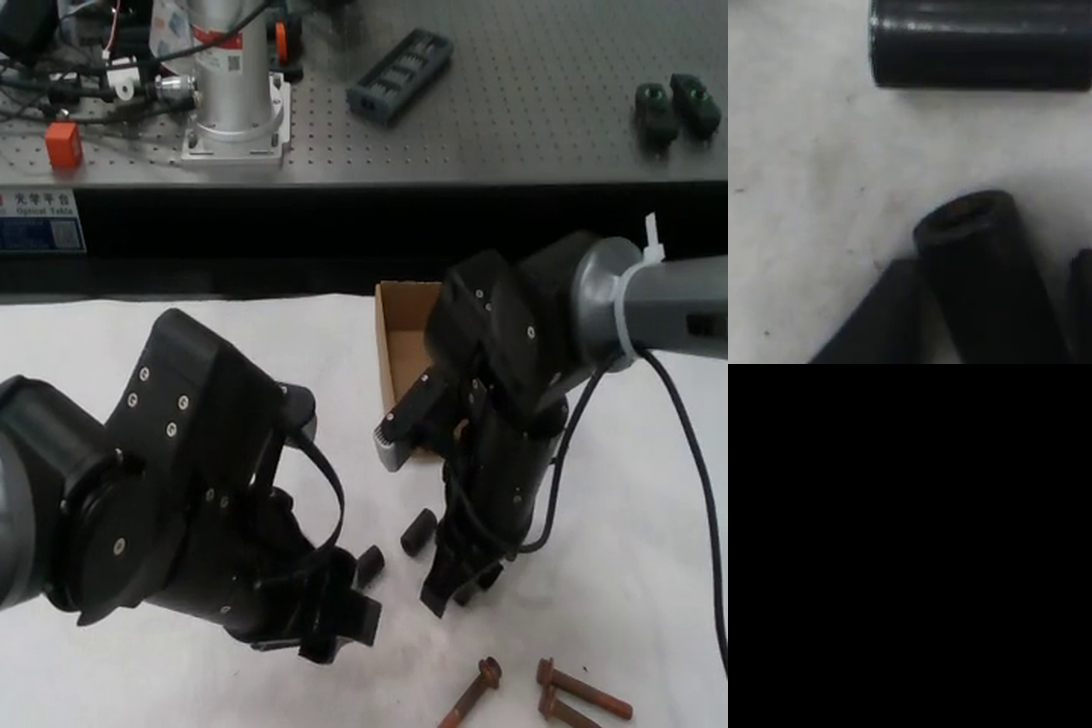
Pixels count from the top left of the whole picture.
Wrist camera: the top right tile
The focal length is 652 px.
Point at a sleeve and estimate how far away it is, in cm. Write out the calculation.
Location: (994, 344)
Endpoints: (947, 327), (1045, 288)
Size in the image = √((1045 - 947)² + (327 - 288)²) = 105 px
Real size ≈ 1.7 cm
Depth = focal length · real size / size in the image = 652 · 1.7 / 105 = 10.6 cm
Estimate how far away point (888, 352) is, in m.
0.084
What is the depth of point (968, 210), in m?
0.108
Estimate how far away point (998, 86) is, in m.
0.099
